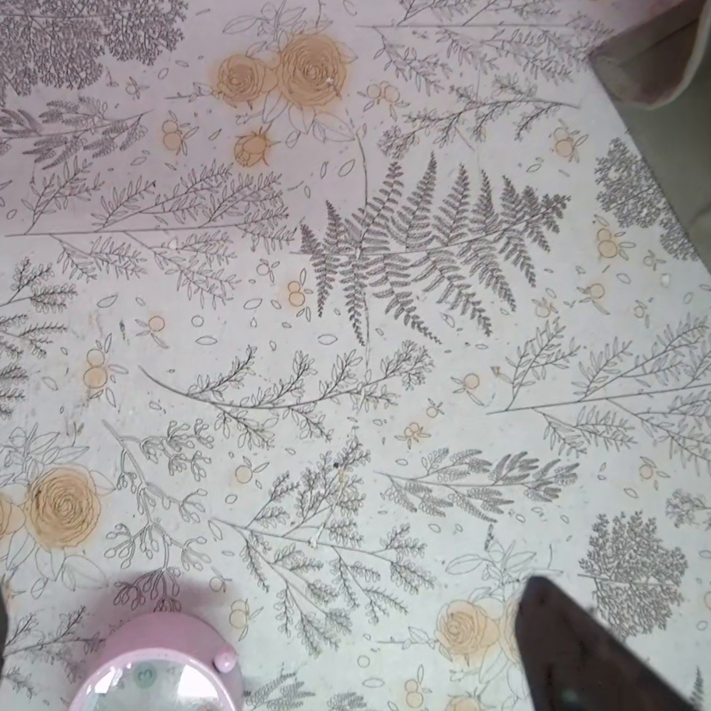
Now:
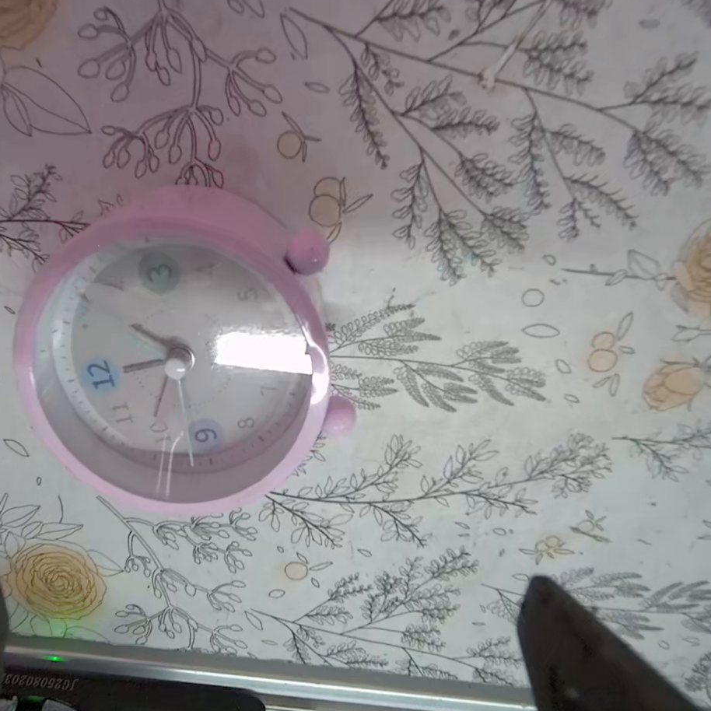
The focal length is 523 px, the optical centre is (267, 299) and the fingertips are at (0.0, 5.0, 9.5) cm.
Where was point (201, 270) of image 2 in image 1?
[169, 671]
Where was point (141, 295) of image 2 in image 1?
[133, 690]
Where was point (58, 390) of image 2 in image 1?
out of view
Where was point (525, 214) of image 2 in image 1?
[347, 611]
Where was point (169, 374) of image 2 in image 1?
out of view
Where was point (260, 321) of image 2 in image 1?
[202, 700]
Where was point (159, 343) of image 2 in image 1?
out of view
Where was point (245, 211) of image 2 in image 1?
[193, 627]
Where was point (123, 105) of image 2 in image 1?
[127, 570]
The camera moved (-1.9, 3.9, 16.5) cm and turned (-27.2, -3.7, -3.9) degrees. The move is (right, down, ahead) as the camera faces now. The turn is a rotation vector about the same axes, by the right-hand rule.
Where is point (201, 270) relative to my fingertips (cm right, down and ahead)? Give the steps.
In image 1: (169, 671)
Lens distortion: small, but non-square pixels can throw off triangulation
Depth ≈ 13.9 cm
Right of the camera = (x − centre x) × depth / focal length = (201 − 267) × 13.9 / 523 = -1.8 cm
Down from the camera = (y − centre y) × depth / focal length = (270 − 299) × 13.9 / 523 = -0.8 cm
From the fingertips = (right, down, depth) − fingertips = (-1.8, -0.8, 13.9) − (0.0, 5.0, 9.5) = (-1.8, -5.8, 4.4) cm
Would the fingertips close on that exact spot? no
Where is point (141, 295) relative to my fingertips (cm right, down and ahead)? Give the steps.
In image 1: (133, 690)
Lens distortion: small, but non-square pixels can throw off triangulation
Depth ≈ 14.3 cm
Right of the camera = (x − centre x) × depth / focal length = (141 − 267) × 14.3 / 523 = -3.4 cm
Down from the camera = (y − centre y) × depth / focal length = (295 − 299) × 14.3 / 523 = -0.1 cm
From the fingertips = (right, down, depth) − fingertips = (-3.4, -0.1, 14.3) − (0.0, 5.0, 9.5) = (-3.4, -5.1, 4.8) cm
Would the fingertips close on that exact spot? no
